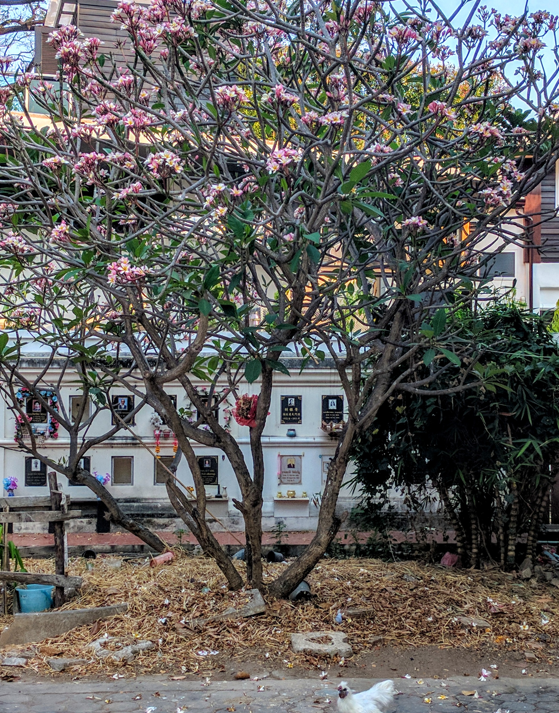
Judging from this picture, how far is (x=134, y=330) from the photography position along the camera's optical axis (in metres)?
8.75

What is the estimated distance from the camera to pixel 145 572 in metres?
8.63

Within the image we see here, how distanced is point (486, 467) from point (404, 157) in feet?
10.6

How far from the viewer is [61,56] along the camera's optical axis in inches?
218

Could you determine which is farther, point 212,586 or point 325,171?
point 212,586

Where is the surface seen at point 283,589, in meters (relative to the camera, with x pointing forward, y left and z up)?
(7.45, -0.03, -2.06)

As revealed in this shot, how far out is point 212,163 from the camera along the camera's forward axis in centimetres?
614

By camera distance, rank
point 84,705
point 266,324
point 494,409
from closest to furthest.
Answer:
point 84,705
point 266,324
point 494,409

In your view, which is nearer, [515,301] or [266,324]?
[266,324]

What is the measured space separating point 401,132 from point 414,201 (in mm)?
1545

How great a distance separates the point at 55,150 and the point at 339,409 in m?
6.54

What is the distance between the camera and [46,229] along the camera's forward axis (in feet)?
23.5

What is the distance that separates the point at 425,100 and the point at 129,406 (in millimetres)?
6668

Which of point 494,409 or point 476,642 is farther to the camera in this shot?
point 494,409

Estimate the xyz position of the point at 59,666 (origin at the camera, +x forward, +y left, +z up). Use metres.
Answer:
(6.20, 1.63, -2.29)

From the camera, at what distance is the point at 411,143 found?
587 centimetres

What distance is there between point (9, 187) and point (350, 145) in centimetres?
416

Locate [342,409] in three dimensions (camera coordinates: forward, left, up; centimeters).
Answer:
(1181, -88, -75)

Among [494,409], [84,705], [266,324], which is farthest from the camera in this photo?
[494,409]

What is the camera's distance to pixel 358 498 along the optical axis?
10.8m

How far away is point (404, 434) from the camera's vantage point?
8.79m

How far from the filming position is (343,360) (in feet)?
27.5

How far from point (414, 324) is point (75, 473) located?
13.3 ft
